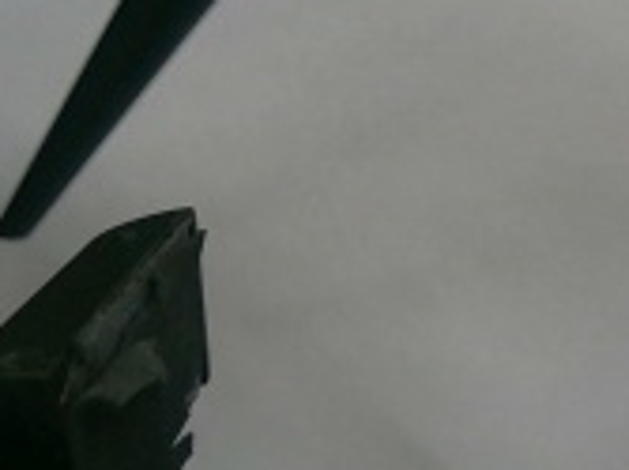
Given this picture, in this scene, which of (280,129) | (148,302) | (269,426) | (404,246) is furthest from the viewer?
(280,129)

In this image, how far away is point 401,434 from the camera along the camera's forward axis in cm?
19.1

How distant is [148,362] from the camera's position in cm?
8.3

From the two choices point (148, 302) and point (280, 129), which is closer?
point (148, 302)

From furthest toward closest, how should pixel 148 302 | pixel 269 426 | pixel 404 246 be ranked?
pixel 404 246
pixel 269 426
pixel 148 302

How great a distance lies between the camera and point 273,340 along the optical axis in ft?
0.714

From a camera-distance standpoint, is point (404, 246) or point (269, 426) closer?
point (269, 426)

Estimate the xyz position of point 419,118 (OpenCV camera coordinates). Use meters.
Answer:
(0.035, -0.038, 0.261)

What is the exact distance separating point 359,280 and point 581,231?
0.062 m

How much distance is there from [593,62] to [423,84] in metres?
0.057

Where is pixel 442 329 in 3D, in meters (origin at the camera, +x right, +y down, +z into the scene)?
(0.033, 0.024, 0.207)

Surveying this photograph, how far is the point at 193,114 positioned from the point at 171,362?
207 mm

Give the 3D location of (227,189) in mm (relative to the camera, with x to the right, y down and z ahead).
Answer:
(-26, -14, 260)

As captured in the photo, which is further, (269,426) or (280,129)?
(280,129)

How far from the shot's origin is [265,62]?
29.9 centimetres

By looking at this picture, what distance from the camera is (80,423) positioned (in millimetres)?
71

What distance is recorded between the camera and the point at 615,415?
18.1 centimetres

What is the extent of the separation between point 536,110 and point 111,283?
196 millimetres

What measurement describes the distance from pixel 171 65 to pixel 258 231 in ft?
0.315

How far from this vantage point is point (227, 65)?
30.2cm

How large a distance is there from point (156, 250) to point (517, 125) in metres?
0.182

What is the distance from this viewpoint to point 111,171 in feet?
0.908

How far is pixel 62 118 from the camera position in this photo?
0.144 meters
